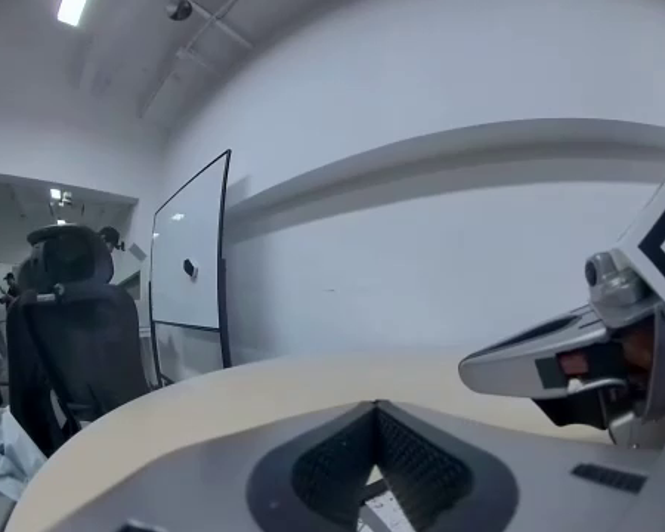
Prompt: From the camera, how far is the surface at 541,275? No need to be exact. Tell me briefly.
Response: About 52 cm.

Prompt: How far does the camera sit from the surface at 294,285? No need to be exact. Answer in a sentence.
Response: The surface at 294,285 sits about 112 cm away.

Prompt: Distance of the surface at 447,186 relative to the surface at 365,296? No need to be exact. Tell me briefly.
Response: Roughly 53 cm in a straight line.

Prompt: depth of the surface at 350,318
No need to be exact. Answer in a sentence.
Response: The depth is 92 cm.

